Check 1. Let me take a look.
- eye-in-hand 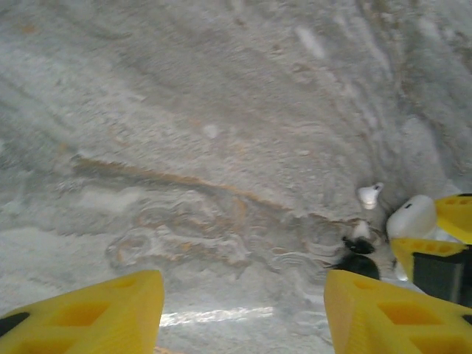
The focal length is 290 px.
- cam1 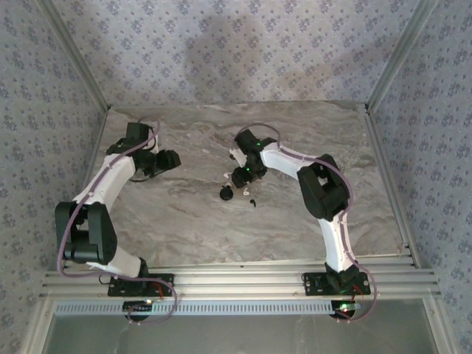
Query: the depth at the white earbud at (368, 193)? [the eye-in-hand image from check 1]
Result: 0.265 meters
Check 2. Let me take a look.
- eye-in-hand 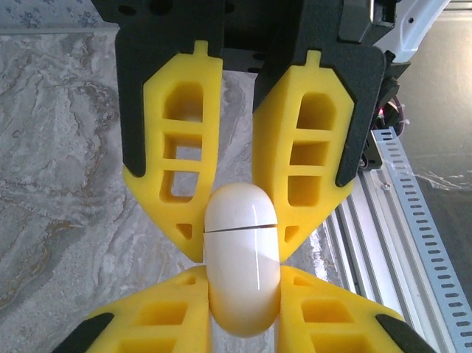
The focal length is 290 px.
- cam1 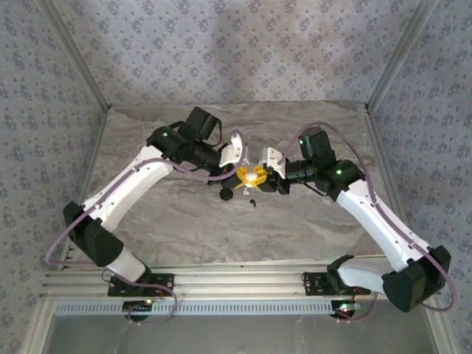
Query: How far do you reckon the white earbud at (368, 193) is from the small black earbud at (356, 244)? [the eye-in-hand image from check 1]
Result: 0.050 meters
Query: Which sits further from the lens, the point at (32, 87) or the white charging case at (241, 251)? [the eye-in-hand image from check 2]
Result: The point at (32, 87)
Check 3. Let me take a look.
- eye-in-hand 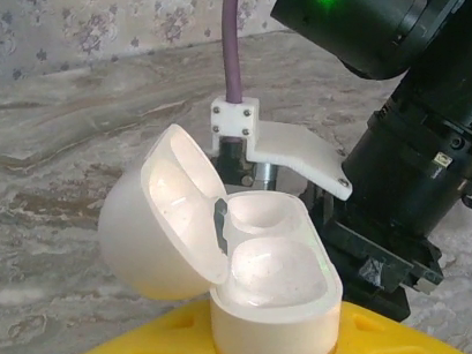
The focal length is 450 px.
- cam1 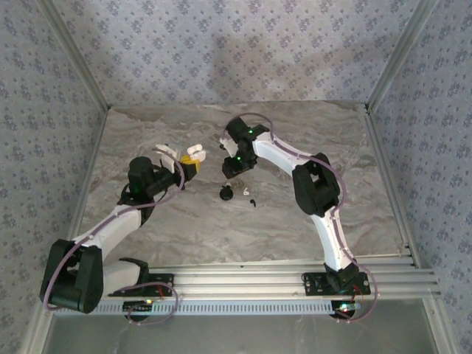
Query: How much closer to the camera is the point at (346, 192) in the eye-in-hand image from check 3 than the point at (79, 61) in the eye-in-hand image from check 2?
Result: 0.304 meters
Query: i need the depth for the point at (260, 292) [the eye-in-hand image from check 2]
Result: 0.074 meters
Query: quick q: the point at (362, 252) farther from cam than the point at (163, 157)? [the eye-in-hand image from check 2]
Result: Yes
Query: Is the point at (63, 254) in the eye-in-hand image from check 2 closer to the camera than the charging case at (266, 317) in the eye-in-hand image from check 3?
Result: No
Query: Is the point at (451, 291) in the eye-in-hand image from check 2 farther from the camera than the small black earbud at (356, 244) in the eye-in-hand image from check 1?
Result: Yes
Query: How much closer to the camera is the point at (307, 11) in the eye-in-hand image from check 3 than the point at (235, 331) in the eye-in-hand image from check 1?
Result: 0.057 meters
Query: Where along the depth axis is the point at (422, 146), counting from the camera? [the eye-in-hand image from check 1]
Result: 0.309 meters
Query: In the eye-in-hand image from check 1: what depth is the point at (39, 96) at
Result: 0.165 meters
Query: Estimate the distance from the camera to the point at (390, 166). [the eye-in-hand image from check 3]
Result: 0.205 meters
